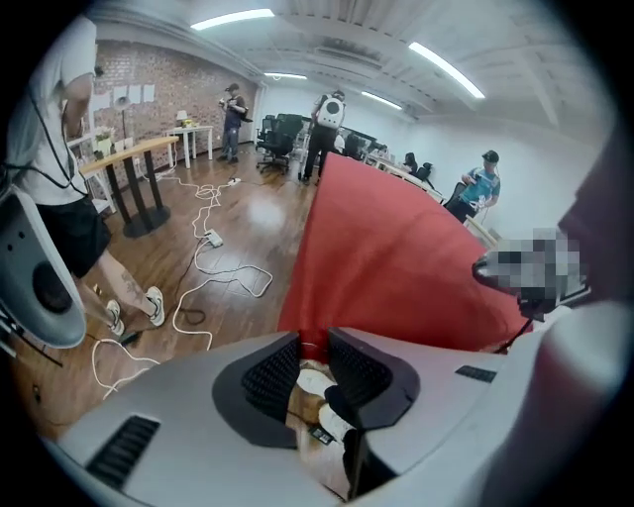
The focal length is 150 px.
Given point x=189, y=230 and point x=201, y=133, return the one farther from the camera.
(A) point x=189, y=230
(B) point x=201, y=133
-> (B) point x=201, y=133
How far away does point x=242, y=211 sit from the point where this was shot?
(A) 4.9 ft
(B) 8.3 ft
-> (A) 4.9 ft
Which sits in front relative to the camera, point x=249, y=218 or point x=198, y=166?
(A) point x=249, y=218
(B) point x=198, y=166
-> (A) point x=249, y=218
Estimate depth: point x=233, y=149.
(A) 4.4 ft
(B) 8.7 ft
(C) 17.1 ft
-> (B) 8.7 ft
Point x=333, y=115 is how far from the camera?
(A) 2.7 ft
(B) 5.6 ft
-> (B) 5.6 ft
